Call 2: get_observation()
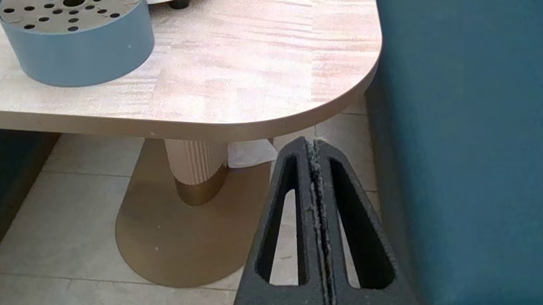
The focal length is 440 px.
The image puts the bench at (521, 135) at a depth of 764 millimeters.
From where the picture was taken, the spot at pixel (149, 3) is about 437 millimeters away.
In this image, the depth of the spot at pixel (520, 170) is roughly 707 millimeters.
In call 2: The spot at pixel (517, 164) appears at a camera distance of 717 millimeters.
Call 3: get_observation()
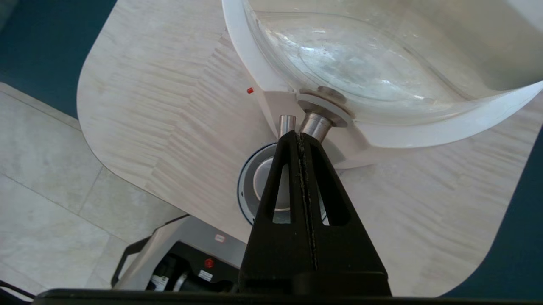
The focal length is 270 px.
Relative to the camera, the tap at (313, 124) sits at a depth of 140 millimeters.
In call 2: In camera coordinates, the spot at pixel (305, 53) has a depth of 406 millimeters.
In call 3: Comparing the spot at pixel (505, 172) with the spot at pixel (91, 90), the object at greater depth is the spot at pixel (91, 90).
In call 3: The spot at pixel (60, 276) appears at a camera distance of 1178 millimeters.
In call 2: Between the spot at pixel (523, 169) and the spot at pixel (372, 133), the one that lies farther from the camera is the spot at pixel (372, 133).
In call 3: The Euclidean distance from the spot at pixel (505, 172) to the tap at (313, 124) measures 368 millimeters.
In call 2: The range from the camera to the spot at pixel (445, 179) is 694 millimeters.
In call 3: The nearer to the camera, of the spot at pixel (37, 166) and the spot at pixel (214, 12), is the spot at pixel (214, 12).
